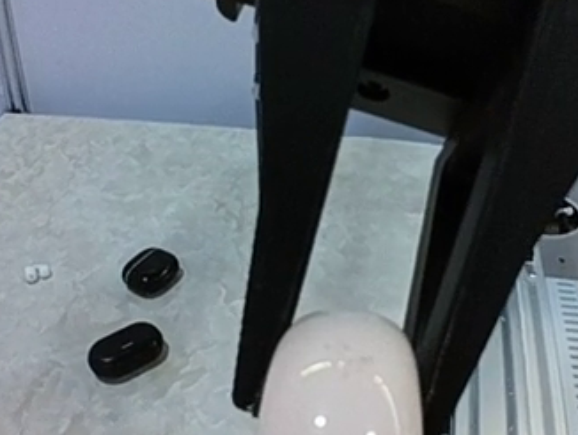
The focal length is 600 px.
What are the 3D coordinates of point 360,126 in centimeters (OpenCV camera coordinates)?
(10.3, -12.9, 85.3)

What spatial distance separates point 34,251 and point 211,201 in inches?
8.26

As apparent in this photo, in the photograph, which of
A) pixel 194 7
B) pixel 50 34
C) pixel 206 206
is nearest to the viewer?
pixel 206 206

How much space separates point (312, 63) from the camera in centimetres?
8.5

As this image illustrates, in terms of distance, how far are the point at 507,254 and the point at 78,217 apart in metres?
0.65

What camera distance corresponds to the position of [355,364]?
0.07 m

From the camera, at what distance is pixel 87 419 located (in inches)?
17.33

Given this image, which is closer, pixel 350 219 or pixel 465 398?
pixel 465 398

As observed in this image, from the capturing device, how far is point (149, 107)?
942mm

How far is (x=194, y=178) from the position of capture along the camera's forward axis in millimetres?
736

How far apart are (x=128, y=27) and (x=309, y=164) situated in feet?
2.86

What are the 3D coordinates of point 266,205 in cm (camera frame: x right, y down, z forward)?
(-0.3, -0.2, 8.4)

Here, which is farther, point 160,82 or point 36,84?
point 36,84

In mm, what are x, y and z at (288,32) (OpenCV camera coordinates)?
(0, -27, 84)

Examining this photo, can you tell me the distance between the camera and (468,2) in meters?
0.10

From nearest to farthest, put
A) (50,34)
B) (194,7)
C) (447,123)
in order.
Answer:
1. (447,123)
2. (194,7)
3. (50,34)

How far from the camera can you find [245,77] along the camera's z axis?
0.87m

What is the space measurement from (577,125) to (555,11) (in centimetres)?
1.7

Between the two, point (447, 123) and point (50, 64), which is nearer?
point (447, 123)

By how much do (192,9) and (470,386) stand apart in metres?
0.64

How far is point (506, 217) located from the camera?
3.31 inches

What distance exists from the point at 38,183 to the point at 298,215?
2.392 ft

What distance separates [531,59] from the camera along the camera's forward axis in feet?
0.27
